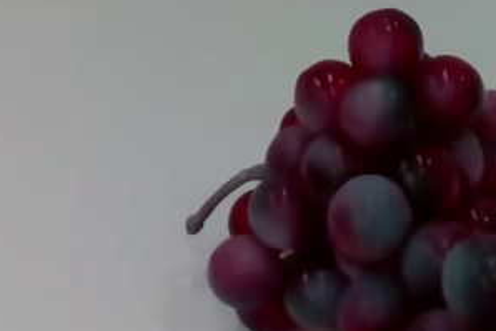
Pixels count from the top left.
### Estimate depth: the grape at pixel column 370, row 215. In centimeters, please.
21

